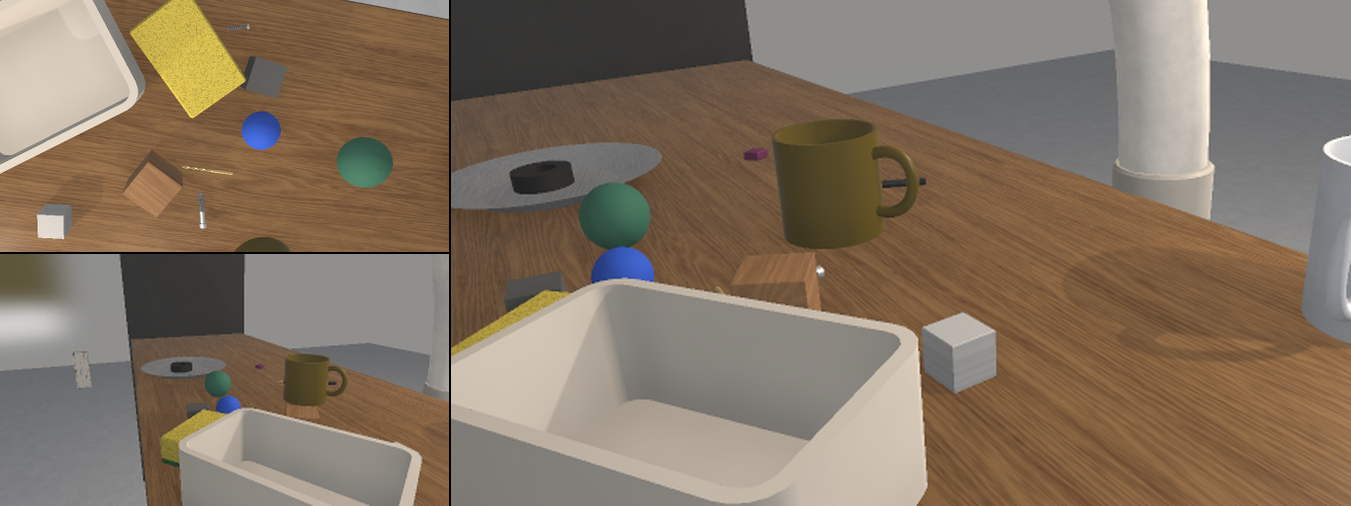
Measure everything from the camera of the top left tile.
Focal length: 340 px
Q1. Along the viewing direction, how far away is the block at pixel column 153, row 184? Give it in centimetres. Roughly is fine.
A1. about 36 centimetres

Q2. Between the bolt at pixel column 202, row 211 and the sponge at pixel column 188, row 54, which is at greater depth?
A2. the bolt

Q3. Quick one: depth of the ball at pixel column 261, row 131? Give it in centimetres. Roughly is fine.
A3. about 37 centimetres

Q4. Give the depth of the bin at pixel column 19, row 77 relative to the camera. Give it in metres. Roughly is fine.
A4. about 0.36 metres

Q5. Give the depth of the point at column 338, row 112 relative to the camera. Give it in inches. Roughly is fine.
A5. about 16 inches

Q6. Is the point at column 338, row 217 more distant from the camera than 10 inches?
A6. yes

